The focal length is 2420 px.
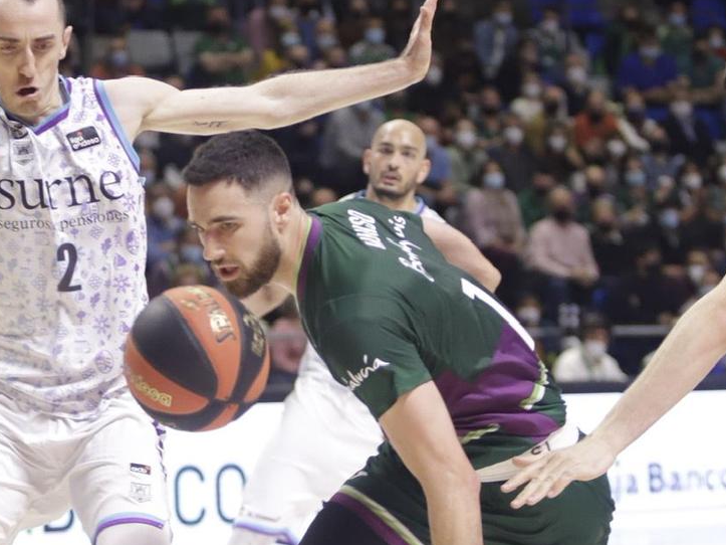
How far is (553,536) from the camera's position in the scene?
5.29 m

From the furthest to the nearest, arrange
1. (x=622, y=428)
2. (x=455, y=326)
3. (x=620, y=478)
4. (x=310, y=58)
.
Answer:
1. (x=310, y=58)
2. (x=620, y=478)
3. (x=455, y=326)
4. (x=622, y=428)

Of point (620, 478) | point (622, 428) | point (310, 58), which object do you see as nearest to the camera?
point (622, 428)

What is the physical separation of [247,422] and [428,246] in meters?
10.4

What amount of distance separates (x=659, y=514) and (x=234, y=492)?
3.55 meters

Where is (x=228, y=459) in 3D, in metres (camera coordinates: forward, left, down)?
(15.57, 0.87, 1.20)

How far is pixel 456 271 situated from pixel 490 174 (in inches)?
612

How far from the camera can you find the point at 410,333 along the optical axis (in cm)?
504

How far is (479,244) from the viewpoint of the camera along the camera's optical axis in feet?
64.7

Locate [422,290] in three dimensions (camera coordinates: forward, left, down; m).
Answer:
(5.15, -0.12, 0.04)

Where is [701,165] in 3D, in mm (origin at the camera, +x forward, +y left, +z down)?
(23369, -3221, -1019)

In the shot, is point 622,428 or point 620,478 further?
point 620,478

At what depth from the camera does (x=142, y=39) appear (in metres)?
21.2

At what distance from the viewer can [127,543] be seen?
5.71m

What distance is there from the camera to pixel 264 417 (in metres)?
15.8

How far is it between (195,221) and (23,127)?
37.8 inches

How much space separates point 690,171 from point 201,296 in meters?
17.0

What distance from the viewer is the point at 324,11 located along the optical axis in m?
22.4

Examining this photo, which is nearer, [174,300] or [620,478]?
[174,300]

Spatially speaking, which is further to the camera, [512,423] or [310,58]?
[310,58]

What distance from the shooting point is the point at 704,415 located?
18.0 metres

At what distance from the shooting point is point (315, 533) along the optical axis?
5.31 meters

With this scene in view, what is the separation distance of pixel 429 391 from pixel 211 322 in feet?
3.84
